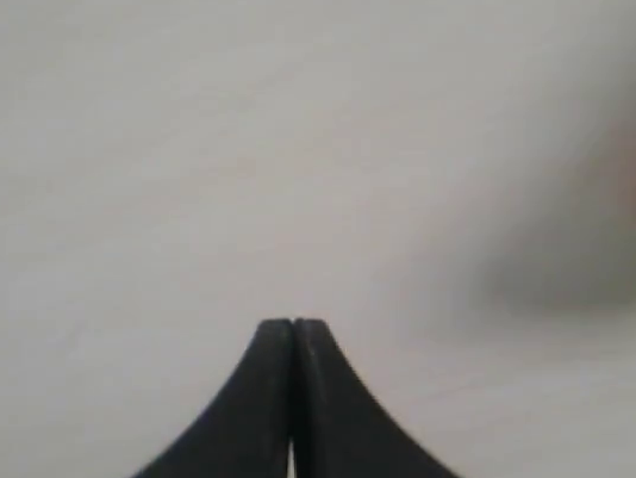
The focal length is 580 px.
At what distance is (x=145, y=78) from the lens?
27.6 centimetres

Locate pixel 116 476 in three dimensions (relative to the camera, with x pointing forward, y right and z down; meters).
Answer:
(0.326, -0.111, 0.129)

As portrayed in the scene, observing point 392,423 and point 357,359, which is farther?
point 357,359

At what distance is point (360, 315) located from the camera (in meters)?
0.293

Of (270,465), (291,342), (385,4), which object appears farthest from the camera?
(385,4)

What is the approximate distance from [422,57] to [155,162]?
0.136 meters

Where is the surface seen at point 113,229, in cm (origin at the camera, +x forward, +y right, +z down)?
(29.5, -10.4, -0.5)

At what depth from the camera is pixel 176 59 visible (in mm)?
273

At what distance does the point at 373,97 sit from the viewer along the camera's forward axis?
26.7cm

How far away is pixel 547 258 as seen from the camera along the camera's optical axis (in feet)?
0.913

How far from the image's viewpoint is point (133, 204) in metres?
0.291

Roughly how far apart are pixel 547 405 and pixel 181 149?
0.216 meters

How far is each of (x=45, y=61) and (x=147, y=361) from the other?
0.160 meters

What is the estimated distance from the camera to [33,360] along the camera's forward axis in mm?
316

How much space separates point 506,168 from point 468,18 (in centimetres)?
6.8

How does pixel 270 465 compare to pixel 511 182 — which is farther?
pixel 511 182

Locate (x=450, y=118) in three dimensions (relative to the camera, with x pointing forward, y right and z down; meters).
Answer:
(0.266, 0.060, -0.055)

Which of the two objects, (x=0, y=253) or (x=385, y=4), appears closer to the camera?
(x=385, y=4)

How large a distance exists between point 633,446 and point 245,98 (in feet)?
0.817

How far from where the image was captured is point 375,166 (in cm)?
27.5

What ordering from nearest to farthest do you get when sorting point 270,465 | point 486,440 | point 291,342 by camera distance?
1. point 270,465
2. point 291,342
3. point 486,440

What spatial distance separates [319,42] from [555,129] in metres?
0.112

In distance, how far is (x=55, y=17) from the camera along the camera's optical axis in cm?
27.4
